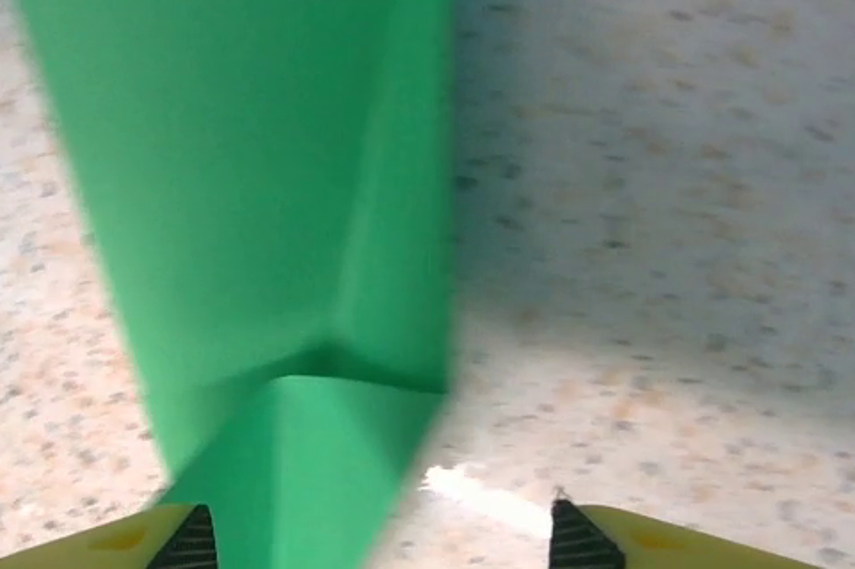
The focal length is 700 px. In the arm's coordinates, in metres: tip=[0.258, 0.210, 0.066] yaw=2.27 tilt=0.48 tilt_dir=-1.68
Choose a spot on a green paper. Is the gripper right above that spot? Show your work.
Green paper: at (235, 11)
Spot straight below the gripper: (477, 412)
Offset right in the picture ≈ -0.042 m
Offset up in the picture ≈ 0.081 m
Picture right, in the arm's axes = (cos(yaw), sin(yaw)) = (cos(2.27), sin(2.27)) = (-0.644, 0.765)
Picture up, in the arm's axes = (-sin(yaw), cos(yaw)) = (-0.765, -0.644)
Move = offset right × picture right + offset up × picture up = -0.042 × (-0.644, 0.765) + 0.081 × (-0.765, -0.644) = (-0.035, -0.084) m
Target = tip + move = (0.258, 0.210) + (-0.035, -0.084) = (0.223, 0.126) m
Length of the move = √((-0.035)² + (-0.084)²) = 0.091 m
Lined up (within 0.02 m)? 0.091 ≥ 0.02, so no
